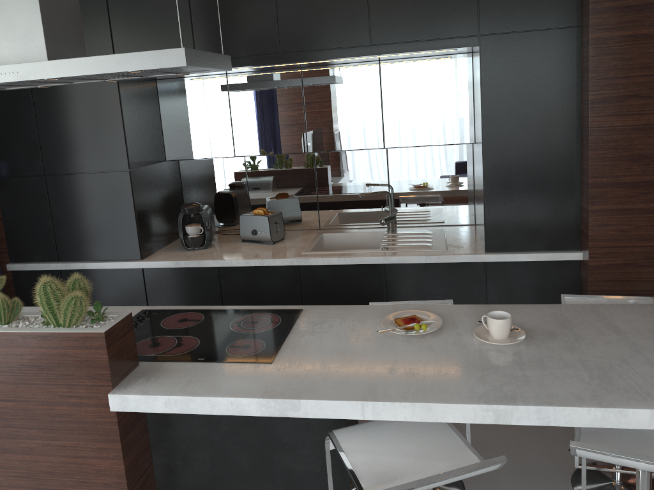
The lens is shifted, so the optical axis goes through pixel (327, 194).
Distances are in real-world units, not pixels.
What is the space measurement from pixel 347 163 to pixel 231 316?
1.67 metres

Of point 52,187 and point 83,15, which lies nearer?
point 83,15

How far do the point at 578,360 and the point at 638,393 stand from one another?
0.23 meters

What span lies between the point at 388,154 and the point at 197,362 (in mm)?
2136

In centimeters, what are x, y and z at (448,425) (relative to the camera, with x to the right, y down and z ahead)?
(37, 71, 174)

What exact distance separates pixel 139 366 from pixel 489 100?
2.10 meters

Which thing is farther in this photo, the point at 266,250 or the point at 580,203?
the point at 266,250

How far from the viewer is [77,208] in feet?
11.5

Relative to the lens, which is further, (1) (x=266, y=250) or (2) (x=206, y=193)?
(2) (x=206, y=193)

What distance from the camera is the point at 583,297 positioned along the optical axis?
2.44m

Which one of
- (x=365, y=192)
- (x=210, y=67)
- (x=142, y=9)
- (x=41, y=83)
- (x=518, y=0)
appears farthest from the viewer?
(x=365, y=192)

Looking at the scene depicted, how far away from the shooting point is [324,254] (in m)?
3.30

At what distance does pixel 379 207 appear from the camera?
151 inches

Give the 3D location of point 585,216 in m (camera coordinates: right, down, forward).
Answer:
(1.33, 0.11, 2.89)

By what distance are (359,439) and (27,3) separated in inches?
74.1

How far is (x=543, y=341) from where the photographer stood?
1.99 m

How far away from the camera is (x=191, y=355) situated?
2085 mm

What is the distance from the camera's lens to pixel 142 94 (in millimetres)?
3569

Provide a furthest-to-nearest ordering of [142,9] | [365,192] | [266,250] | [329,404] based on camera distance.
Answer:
1. [365,192]
2. [266,250]
3. [142,9]
4. [329,404]

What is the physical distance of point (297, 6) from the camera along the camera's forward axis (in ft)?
9.97

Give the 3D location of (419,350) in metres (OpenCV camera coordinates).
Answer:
(0.33, 0.55, 1.99)

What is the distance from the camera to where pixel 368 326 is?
2.23 meters

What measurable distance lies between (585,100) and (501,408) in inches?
70.5
